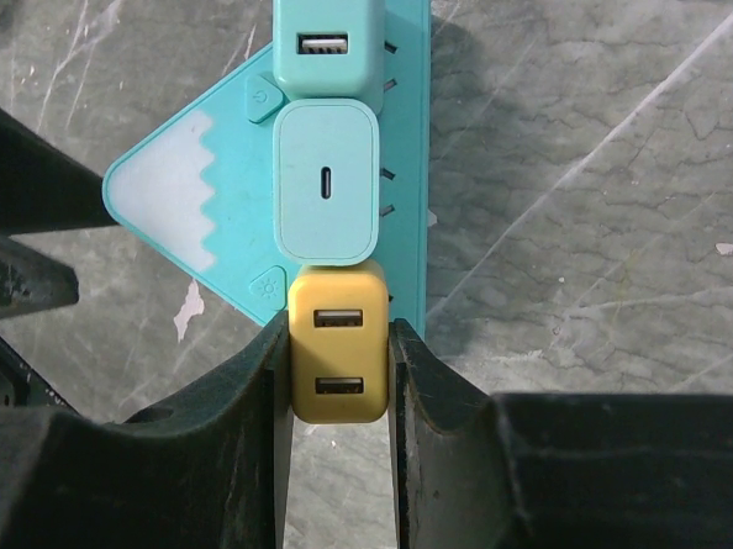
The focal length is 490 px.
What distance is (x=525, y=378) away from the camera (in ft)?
0.593

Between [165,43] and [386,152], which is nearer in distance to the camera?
[386,152]

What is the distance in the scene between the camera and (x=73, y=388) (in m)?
0.341

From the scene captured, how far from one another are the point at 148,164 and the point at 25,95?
9.72 inches

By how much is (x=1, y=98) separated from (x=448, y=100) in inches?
13.67

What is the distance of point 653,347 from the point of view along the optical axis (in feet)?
0.520

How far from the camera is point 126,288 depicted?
0.297m

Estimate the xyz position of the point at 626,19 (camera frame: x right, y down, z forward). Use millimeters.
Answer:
(83, -82, 153)

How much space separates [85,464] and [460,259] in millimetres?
159

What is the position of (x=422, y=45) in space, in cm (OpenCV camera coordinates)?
(1.9, -7.6, 15.9)

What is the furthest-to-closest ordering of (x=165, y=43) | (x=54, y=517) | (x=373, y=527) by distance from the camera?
(x=165, y=43), (x=373, y=527), (x=54, y=517)

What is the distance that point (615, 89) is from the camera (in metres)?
0.156

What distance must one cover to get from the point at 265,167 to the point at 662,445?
152 millimetres

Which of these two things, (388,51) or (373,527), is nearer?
(388,51)

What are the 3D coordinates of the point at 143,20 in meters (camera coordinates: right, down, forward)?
(-0.124, -0.141, 0.265)

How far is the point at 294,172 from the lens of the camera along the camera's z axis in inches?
4.87

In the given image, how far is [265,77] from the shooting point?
0.162 metres

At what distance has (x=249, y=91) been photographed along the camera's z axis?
0.161 meters

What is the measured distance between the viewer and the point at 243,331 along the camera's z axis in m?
0.250

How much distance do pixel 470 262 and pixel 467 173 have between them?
34mm

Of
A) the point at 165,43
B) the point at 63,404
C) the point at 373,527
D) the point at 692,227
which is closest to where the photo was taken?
the point at 692,227

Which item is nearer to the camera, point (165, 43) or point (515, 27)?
point (515, 27)

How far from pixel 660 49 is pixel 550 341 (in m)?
0.101
